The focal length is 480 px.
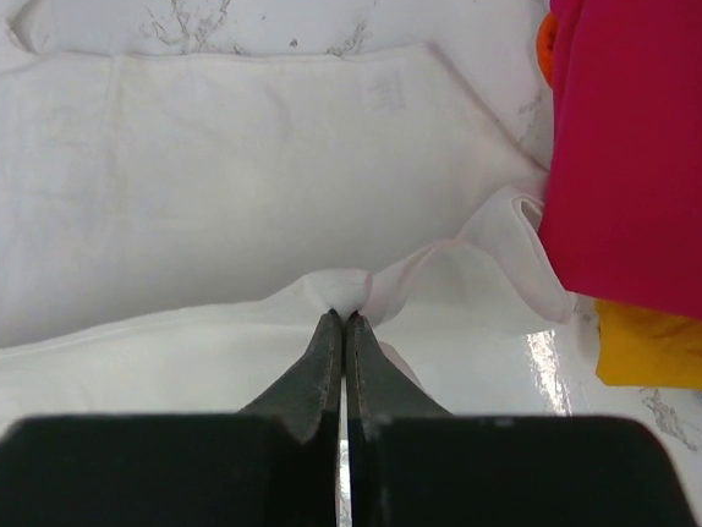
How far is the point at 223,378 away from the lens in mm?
313

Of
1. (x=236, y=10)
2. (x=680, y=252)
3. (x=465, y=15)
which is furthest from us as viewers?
(x=236, y=10)

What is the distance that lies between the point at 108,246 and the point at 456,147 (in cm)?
24.5

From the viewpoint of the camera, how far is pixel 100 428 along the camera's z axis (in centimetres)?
3.4

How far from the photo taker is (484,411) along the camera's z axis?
271mm

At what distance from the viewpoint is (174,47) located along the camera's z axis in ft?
1.03

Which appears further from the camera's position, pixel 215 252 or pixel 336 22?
pixel 215 252

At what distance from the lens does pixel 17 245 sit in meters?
0.36

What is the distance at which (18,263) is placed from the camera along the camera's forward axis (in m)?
0.36

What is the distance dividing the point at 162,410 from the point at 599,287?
0.915 ft

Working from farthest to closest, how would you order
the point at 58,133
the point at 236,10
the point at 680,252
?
the point at 58,133, the point at 236,10, the point at 680,252

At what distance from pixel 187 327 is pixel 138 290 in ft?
0.15

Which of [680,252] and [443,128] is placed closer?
[680,252]

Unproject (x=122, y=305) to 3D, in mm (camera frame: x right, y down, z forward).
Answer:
(-159, 29, 332)

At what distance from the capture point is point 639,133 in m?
0.19

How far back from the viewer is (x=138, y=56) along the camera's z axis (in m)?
0.32

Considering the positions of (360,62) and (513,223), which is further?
(360,62)

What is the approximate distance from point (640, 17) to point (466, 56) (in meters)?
0.10

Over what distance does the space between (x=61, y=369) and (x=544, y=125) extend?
360 millimetres

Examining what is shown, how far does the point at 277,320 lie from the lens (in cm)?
29.5

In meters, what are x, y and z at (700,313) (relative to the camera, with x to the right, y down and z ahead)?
(0.137, 0.020, 0.186)

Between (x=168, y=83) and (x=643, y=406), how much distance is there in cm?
34.5

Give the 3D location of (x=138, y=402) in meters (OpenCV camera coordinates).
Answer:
(-0.146, 0.096, 0.329)
